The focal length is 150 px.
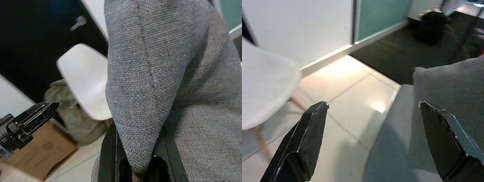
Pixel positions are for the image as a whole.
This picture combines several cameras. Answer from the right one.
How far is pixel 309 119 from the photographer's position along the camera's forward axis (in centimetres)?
8.1

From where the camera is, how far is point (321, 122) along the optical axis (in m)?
0.099

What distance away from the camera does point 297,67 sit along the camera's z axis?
80.5cm

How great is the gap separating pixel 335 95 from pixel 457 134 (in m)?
1.112

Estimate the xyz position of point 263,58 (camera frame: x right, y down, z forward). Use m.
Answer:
(-0.518, -0.162, 0.790)

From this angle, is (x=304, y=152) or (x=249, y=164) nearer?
(x=304, y=152)

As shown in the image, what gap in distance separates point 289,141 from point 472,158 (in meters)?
0.080

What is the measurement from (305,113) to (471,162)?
0.083 metres

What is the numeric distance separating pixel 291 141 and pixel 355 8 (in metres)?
1.437

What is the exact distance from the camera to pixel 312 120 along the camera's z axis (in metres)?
0.081

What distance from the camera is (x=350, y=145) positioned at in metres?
0.920

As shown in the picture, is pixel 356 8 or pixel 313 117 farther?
pixel 356 8

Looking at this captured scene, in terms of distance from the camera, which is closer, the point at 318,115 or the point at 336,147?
the point at 318,115

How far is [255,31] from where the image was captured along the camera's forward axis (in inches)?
33.62

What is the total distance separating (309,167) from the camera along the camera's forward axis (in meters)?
0.076

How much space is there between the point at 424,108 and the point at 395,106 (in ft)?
2.219

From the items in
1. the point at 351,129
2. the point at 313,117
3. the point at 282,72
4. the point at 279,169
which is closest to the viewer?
the point at 279,169

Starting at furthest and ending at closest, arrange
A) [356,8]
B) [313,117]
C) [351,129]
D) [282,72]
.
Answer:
1. [356,8]
2. [351,129]
3. [282,72]
4. [313,117]

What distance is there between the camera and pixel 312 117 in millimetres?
83

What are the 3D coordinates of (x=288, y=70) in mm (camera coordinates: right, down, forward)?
(-382, -98, 781)

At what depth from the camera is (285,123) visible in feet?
3.116

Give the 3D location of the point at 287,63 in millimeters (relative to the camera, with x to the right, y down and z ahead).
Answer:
(-398, -137, 797)
